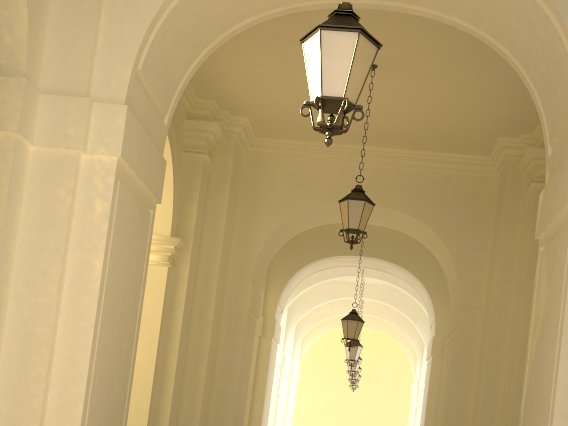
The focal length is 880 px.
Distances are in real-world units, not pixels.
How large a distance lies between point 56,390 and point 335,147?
32.0ft

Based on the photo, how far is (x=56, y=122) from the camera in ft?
23.7

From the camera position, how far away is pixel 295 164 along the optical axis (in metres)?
16.0

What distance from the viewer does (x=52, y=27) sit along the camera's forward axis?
747 cm

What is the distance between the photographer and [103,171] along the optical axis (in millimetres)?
7233

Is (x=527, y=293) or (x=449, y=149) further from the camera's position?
(x=449, y=149)

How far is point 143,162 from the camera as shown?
25.9 ft

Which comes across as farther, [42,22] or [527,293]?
[527,293]

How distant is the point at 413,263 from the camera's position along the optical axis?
785 inches

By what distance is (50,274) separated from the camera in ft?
22.8

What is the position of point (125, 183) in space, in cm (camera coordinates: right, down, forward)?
(-136, -25, 762)

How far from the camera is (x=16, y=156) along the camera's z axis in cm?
696

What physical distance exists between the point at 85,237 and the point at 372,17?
5.49 metres

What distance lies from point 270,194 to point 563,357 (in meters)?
9.76

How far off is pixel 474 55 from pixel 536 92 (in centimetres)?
357

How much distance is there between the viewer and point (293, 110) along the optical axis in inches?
572

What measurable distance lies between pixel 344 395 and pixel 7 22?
35.7 metres

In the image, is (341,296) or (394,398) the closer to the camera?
(341,296)

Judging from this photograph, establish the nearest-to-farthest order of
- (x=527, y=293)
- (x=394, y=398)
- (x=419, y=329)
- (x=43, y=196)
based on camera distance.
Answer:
(x=43, y=196) → (x=527, y=293) → (x=419, y=329) → (x=394, y=398)

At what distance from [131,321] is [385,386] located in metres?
34.3

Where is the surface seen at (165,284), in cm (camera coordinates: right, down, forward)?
(-183, 109, 1351)

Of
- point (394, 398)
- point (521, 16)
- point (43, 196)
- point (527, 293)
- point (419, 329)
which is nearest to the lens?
point (43, 196)

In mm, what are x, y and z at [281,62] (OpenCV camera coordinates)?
(-46, -2045, 12782)
